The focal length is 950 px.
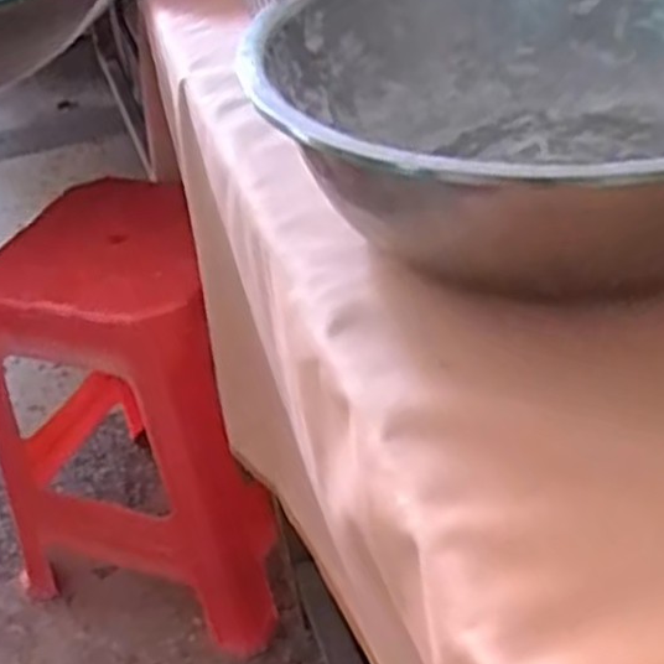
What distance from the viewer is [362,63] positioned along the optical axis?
2.076ft

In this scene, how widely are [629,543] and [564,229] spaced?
143 mm

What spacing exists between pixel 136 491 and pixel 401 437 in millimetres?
1066

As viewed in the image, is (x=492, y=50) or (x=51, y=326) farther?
(x=51, y=326)

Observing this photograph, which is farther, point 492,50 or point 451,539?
point 492,50

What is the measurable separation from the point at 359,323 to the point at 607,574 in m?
0.196

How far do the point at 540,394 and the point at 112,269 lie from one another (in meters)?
0.700

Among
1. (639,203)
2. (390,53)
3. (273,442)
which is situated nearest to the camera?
(639,203)

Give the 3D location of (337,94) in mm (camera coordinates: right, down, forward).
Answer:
(3, -145, 608)

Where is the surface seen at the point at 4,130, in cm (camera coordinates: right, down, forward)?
(-86.8, -52.6, 257.6)

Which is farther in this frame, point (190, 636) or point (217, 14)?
point (190, 636)

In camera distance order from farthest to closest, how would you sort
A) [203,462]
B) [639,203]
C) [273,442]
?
[203,462] → [273,442] → [639,203]

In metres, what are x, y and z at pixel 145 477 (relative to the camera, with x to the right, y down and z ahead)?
(-0.282, 0.222, 1.424)

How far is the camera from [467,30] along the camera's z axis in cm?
66.3

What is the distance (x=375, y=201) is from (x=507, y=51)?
255mm

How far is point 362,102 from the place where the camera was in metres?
0.628

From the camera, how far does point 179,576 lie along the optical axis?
1.228 meters

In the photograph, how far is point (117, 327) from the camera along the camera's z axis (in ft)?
3.218

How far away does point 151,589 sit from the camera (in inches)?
48.99

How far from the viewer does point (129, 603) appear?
4.097 ft

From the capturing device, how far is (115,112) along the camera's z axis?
8.456 feet

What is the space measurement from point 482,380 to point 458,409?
0.023m

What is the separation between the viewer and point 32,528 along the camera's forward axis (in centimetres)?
127.1
